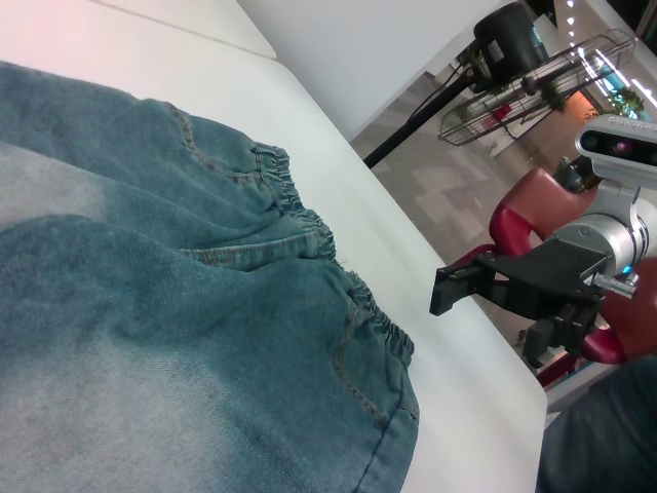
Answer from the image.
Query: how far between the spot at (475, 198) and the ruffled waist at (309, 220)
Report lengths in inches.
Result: 125.8in.
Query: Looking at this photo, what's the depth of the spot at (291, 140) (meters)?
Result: 0.694m.
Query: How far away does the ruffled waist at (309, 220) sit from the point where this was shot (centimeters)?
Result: 53.4cm.
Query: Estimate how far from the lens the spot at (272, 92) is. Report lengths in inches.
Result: 29.8in.
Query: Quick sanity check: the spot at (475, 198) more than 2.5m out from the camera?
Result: Yes.
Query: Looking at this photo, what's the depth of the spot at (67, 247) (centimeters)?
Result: 29.4cm.
